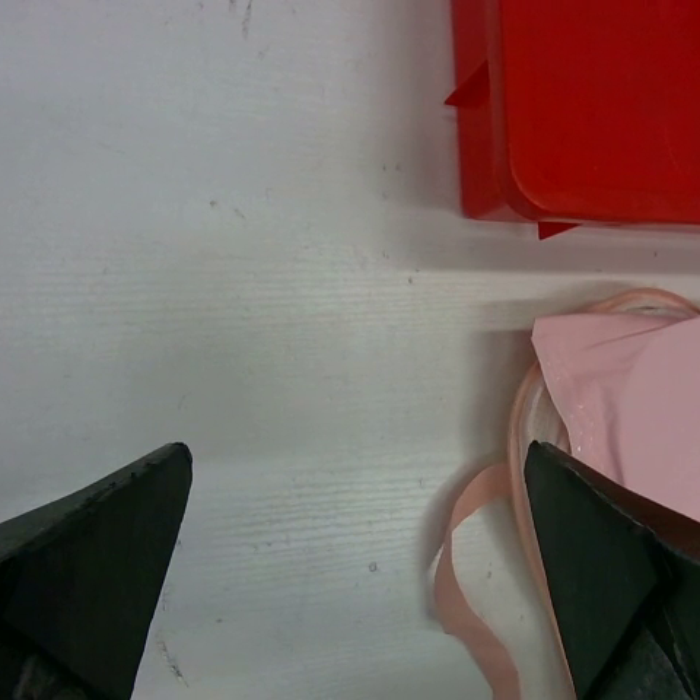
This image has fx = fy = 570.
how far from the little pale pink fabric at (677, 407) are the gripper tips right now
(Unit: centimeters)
Approximately 20.2 centimeters
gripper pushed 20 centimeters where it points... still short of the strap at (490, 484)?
No
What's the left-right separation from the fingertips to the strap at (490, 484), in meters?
Right 0.058 meters
